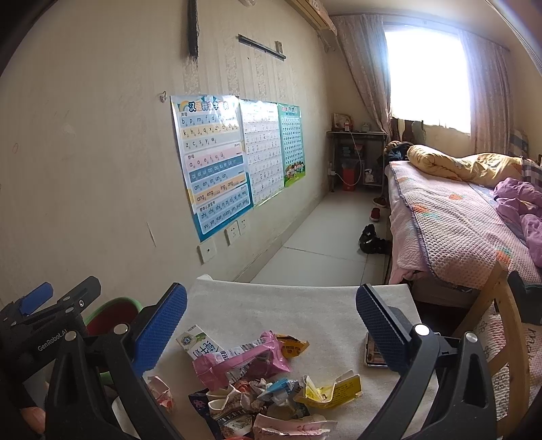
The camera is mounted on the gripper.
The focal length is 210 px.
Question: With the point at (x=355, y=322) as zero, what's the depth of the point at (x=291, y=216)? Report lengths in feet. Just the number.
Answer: 4.0

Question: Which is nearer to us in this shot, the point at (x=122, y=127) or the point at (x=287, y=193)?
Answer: point at (x=122, y=127)

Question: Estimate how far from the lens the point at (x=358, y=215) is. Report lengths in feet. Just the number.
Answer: 5.8

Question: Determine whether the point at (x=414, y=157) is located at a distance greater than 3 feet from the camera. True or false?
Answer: true

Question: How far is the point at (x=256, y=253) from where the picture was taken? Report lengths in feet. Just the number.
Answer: 4.0

